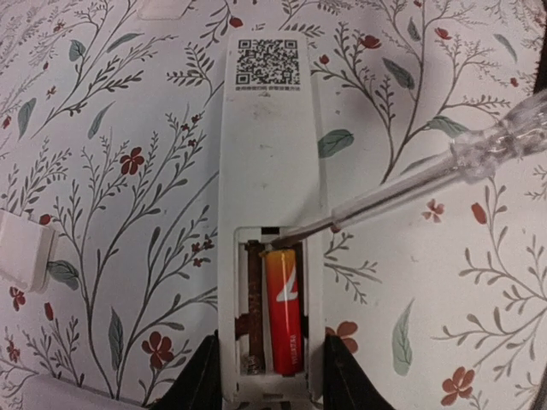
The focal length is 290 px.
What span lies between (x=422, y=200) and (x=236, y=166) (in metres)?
0.081

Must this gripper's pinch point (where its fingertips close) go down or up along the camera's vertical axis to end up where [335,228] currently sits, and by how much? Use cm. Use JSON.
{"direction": "up", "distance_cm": 4.1}

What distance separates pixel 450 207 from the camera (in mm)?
114

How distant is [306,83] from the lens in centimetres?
10.7

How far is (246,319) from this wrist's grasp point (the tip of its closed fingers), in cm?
1.5

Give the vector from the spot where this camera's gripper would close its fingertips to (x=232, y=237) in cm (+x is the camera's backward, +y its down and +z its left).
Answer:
(-0.1, -4.0, 1.3)

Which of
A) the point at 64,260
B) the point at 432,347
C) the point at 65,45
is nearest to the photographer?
the point at 432,347

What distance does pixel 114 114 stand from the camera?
0.139 metres

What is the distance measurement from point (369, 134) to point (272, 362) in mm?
103

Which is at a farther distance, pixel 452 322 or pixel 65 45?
pixel 65 45

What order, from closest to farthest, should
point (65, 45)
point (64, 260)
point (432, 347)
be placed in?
point (432, 347) < point (64, 260) < point (65, 45)

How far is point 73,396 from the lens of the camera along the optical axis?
0.284 ft

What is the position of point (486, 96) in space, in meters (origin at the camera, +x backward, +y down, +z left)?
(-0.129, -0.061, -0.124)

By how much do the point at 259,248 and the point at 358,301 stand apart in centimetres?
4.6

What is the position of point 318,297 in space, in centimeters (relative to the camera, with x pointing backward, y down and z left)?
(-9.1, 3.1, -1.5)

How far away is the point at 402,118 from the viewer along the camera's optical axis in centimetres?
12.8

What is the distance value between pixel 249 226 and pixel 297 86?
5.6cm

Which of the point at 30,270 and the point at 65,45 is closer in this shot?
the point at 30,270

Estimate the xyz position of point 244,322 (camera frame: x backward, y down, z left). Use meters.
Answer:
(-0.093, 0.041, 0.009)

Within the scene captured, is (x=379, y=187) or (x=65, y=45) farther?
(x=65, y=45)

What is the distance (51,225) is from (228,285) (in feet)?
0.357

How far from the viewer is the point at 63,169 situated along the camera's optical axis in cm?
13.3

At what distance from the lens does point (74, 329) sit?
0.109 m

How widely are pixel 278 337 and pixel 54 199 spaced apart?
13.5 cm

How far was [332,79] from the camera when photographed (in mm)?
136

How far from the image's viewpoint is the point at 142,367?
10.4cm

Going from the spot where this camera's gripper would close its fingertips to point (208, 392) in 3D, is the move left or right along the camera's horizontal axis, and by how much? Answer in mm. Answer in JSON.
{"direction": "left", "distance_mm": 18}
